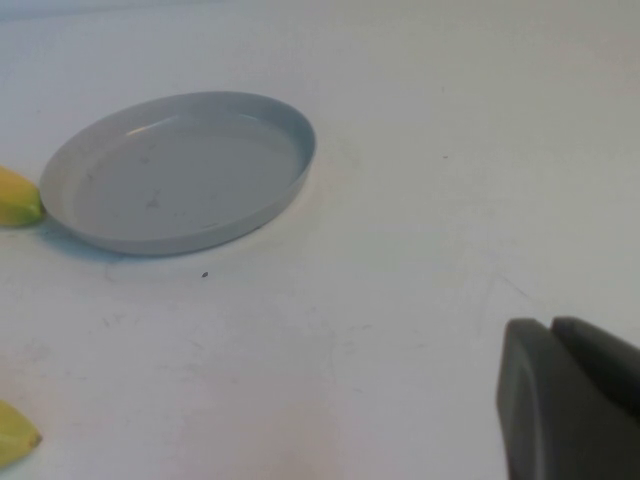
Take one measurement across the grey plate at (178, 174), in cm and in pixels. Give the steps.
True span ≈ 18.4 cm
Edges: (43, 201), (314, 147)
Span in pixels = √((314 − 43)² + (201 − 147)²) = 276 px
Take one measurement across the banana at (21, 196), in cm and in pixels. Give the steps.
True span ≈ 3.4 cm
Edges: (21, 225), (22, 177)
Span in pixels = √((22 − 21)² + (225 − 177)²) = 48 px
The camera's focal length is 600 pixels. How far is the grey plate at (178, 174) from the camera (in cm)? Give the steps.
Depth = focal length × true span / span in pixels = 600 × 18.4 / 276 = 40.0 cm
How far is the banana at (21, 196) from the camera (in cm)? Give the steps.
Depth = focal length × true span / span in pixels = 600 × 3.4 / 48 = 42.5 cm
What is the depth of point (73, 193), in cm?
42.2
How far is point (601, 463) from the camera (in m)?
0.069
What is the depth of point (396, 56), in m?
0.557
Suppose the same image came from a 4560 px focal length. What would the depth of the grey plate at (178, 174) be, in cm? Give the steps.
Depth = focal length × true span / span in pixels = 4560 × 18.4 / 276 = 304.0 cm
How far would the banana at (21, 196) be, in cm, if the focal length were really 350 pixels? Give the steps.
Depth = focal length × true span / span in pixels = 350 × 3.4 / 48 = 24.8 cm
